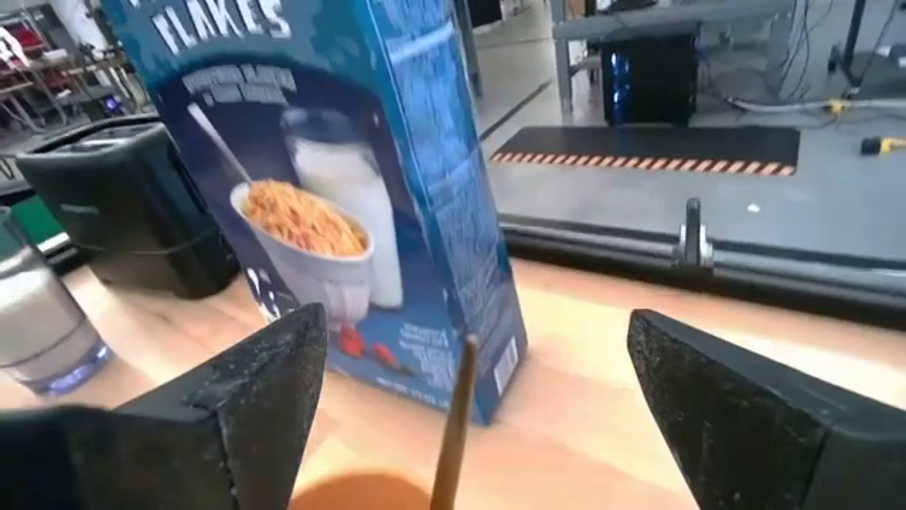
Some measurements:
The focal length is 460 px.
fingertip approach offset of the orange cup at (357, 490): 1.5 cm
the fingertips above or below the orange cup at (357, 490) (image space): Above
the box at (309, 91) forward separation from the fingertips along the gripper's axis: 10.4 cm
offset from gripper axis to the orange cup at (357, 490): Left: 4.0 cm, down: 6.7 cm
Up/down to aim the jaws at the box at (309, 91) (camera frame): Up
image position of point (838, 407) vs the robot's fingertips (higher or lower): Lower
